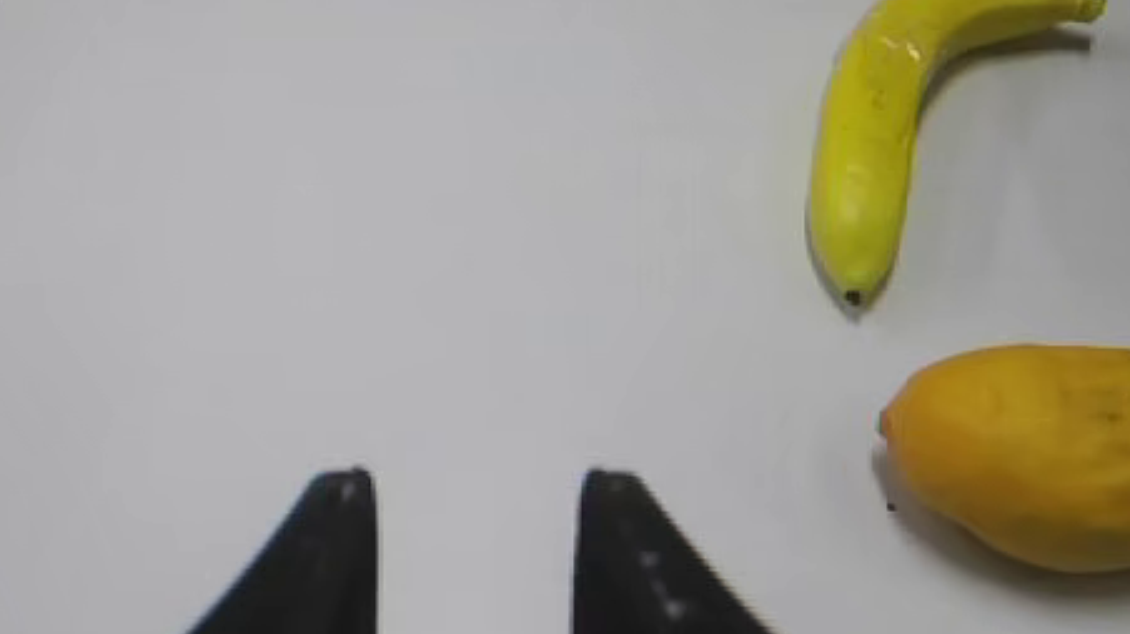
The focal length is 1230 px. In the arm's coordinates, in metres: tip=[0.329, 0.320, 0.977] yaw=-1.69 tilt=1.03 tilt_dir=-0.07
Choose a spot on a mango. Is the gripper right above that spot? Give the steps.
Mango: at (1073, 454)
Spot straight below the gripper: below the picture
Error right in the picture ≈ 0.135 m
Error up in the picture ≈ 0.095 m
Picture right, in the arm's axes = (cos(yaw), sin(yaw)) = (cos(-1.69), sin(-1.69)) = (-0.119, -0.993)
Picture up, in the arm's axes = (-sin(yaw), cos(yaw)) = (0.993, -0.119)
Move = error right × picture right + error up × picture up = 0.135 × (-0.119, -0.993) + 0.095 × (0.993, -0.119) = (0.078, -0.145) m
Goal = tip + move = (0.329, 0.320) + (0.078, -0.145) = (0.407, 0.175) m
Distance to move = √(0.078² + (-0.145)²) = 0.165 m
Lined up (within 0.02 m)? 0.165 ≥ 0.02, so no
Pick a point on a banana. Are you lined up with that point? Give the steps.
Banana: at (905, 111)
Spot straight below the gripper: below the picture
Error right in the picture ≈ 0.130 m
Error up in the picture ≈ 0.231 m
Picture right, in the arm's axes = (cos(yaw), sin(yaw)) = (cos(-1.69), sin(-1.69)) = (-0.119, -0.993)
Picture up, in the arm's axes = (-sin(yaw), cos(yaw)) = (0.993, -0.119)
Move = error right × picture right + error up × picture up = 0.130 × (-0.119, -0.993) + 0.231 × (0.993, -0.119) = (0.214, -0.157) m
Goal = tip + move = (0.329, 0.320) + (0.214, -0.157) = (0.543, 0.163) m
Distance to move = √(0.214² + (-0.157)²) = 0.265 m
Lined up (within 0.02 m)? 0.265 ≥ 0.02, so no
